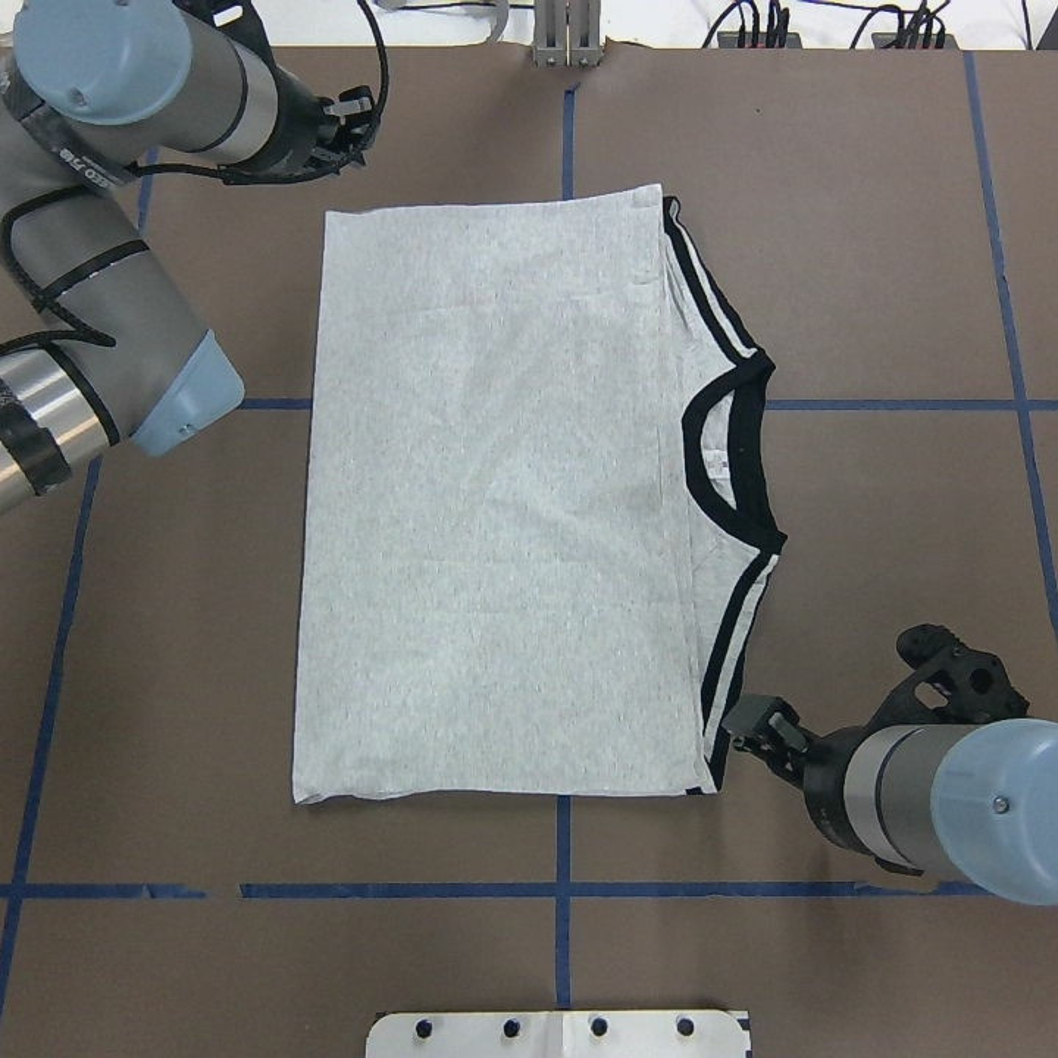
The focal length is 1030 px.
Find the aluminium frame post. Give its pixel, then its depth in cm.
(566, 33), 99.1 cm
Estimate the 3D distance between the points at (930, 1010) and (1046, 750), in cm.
39.5
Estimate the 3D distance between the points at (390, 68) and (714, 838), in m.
0.80
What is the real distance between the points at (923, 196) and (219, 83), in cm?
66.2
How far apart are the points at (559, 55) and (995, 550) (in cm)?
62.8
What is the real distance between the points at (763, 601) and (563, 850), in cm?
25.1
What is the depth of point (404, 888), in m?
0.76
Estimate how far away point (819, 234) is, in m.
0.97
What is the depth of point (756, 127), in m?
1.01
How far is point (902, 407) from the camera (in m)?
0.90
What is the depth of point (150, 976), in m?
0.73
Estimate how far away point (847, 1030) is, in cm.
72.9
